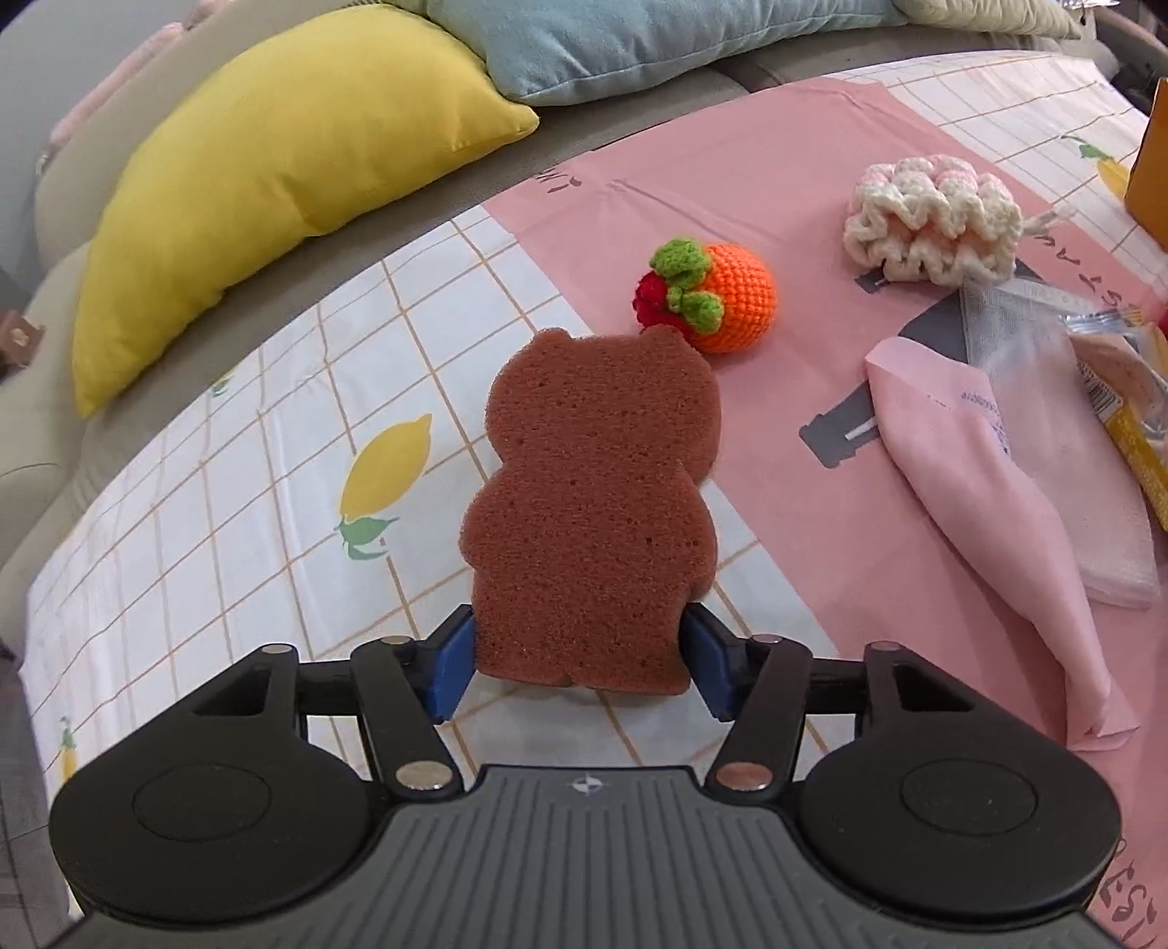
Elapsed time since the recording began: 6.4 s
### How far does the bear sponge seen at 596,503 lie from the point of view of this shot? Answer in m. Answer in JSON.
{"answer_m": 0.145}

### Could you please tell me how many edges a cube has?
12 edges

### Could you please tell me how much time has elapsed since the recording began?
6.4 seconds

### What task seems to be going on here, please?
The gripper seems to be picking up or placing a brown sponge.

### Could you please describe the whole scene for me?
A black and grey gripper with blue pads holds a brown, bear-shaped sponge over a cloth with pink areas and a white grid pattern with lemons. An orange crocheted item with green and red details, a cream and pink knitted item, a pink piece of fabric and some packaging also lie on the cloth. Behind it is a beige sofa with yellow and light blue cushions.

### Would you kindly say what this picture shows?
It shows a gripper holding a brown, bear-shaped sponge over a patterned cloth with several small items on it, next to a sofa with cushions.

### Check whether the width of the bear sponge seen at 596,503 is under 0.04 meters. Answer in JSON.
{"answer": false}

